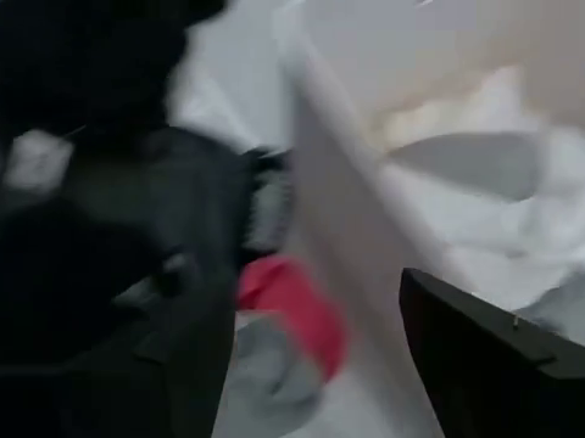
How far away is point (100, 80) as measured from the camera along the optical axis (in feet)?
1.14

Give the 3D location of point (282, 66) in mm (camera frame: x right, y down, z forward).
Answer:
(-11, -158, 407)

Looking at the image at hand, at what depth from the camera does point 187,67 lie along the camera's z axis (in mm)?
397

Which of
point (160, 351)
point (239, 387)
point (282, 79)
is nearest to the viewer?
point (160, 351)

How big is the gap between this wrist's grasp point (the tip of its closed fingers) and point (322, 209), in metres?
0.21

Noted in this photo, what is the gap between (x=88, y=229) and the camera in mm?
314

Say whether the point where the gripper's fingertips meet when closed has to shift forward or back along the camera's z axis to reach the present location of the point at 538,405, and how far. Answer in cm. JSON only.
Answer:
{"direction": "back", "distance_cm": 5.1}

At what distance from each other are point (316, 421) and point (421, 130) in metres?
0.27

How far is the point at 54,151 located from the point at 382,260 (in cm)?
29.5

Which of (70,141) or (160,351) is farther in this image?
(70,141)

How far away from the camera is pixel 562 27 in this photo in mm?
342

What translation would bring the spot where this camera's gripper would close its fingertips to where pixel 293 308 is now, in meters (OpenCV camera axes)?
(-0.008, 0.050, 0.195)

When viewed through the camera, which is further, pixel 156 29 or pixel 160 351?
pixel 156 29

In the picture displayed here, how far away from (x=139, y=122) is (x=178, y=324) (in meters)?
0.32

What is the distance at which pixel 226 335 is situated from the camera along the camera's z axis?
9.0cm

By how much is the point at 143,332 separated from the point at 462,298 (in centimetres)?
6.3

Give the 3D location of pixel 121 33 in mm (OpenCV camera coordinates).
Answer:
(-158, -171, 359)

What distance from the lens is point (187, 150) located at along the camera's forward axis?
1.180 ft

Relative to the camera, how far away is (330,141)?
20.6 cm

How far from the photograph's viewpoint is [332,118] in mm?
185

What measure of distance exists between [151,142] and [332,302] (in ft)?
0.71

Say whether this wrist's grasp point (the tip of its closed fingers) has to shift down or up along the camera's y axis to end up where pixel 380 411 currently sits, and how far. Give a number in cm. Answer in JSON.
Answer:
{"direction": "down", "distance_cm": 14.6}

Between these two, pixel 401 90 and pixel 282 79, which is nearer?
pixel 401 90

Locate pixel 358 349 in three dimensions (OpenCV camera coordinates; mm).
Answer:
(58, 115, 346)

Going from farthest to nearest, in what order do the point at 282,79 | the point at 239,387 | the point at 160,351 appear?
1. the point at 282,79
2. the point at 239,387
3. the point at 160,351

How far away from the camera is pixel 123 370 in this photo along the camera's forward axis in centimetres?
5.2

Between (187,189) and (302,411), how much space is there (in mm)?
213
